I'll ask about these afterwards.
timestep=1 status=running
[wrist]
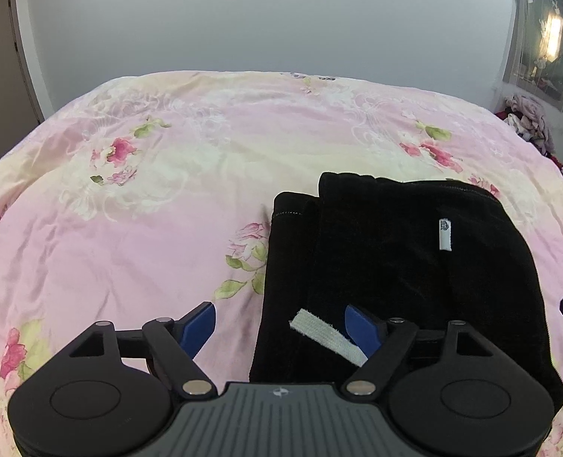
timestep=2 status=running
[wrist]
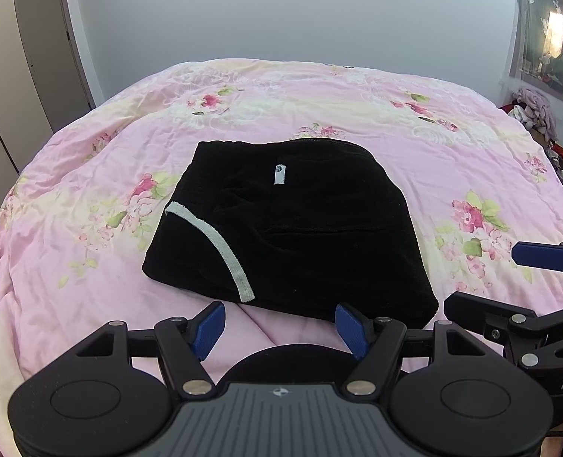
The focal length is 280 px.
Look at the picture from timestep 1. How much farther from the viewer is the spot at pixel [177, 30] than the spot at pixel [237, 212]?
99.8 centimeters.
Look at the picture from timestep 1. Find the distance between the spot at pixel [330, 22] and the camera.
124.1 centimeters.
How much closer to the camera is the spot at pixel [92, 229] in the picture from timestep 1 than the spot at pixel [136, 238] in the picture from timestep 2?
6.5 centimeters.
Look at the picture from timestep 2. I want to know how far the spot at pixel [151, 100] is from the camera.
72.2 centimeters.
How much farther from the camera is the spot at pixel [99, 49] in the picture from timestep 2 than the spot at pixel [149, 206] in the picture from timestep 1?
160.6 centimeters.
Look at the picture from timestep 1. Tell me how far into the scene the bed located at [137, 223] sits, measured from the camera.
31.4 centimeters.
